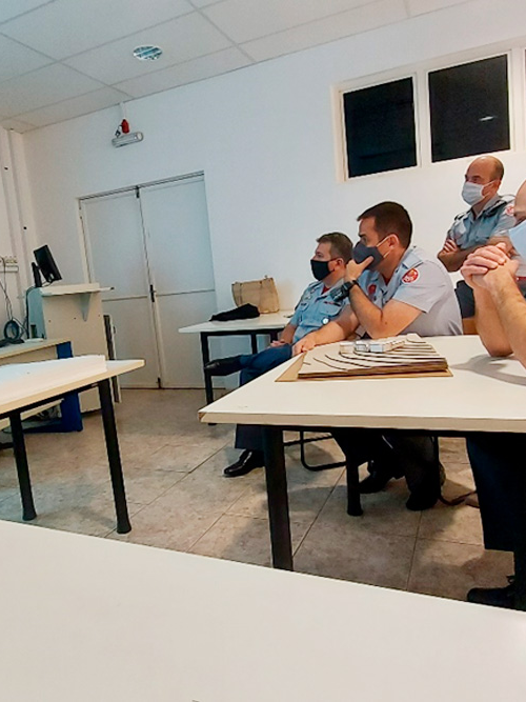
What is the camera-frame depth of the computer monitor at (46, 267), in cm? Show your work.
Edges: (38, 247), (51, 284)
Actual size parallel to the image plane ≈ 33.2 cm
Size in the image = √((51 − 38)² + (284 − 247)²) = 39 px
Focal length ≈ 510 px
Distance from the camera = focal length × actual size / size in the image = 510 × 33.2 / 39 = 434.2 cm
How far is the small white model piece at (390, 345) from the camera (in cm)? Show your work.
Edges: (366, 347), (408, 342)
Actual size parallel to the image plane ≈ 13.5 cm
Size in the image = √((408 − 366)² + (347 − 342)²) = 42 px
Distance from the camera = focal length × actual size / size in the image = 510 × 13.5 / 42 = 163.9 cm
